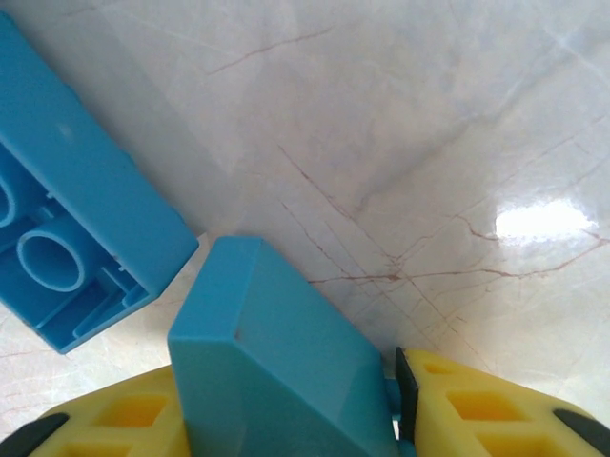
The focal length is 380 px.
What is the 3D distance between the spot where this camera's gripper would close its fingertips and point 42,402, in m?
0.100

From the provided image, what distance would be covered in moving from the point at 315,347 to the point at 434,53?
5.6 centimetres

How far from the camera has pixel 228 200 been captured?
8.1 centimetres

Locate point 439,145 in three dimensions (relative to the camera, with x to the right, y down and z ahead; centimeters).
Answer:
(2.6, -1.6, 6.9)

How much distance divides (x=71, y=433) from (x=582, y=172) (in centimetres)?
9.6

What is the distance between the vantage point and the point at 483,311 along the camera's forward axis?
8.4cm

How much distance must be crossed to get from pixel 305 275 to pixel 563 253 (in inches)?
2.10

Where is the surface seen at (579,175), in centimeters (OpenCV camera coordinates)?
(5.0, -1.0, 6.7)

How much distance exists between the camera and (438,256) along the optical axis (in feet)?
0.259

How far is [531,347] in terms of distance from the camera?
0.086 meters

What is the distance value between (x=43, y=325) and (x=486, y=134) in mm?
92

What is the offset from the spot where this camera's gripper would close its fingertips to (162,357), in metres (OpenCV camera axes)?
(-0.041, 0.002, 0.015)

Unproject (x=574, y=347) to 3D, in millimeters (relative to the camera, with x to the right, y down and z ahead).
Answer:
(62, 27, 84)

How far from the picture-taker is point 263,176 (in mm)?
77

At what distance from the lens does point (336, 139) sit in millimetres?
71

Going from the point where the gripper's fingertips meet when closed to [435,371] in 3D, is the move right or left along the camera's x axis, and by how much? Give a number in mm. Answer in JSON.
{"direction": "right", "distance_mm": 27}

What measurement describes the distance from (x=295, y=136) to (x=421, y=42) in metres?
0.027

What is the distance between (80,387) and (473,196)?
0.129m

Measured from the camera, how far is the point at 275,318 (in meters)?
0.066

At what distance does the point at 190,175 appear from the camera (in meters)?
0.080

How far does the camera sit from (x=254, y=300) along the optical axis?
0.064 meters

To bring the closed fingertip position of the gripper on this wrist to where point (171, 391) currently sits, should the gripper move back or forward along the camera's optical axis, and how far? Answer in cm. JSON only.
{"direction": "back", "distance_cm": 2.3}
